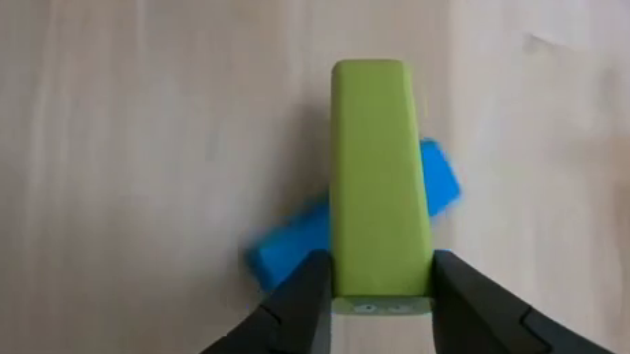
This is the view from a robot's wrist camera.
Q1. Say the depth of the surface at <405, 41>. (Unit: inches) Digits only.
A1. 6.9

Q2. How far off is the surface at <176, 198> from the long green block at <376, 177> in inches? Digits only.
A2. 2.3

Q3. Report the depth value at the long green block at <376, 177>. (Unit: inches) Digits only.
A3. 4.4

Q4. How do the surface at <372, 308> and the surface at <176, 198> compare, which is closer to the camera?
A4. surface at <372, 308>

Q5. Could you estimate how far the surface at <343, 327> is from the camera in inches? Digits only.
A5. 5.7

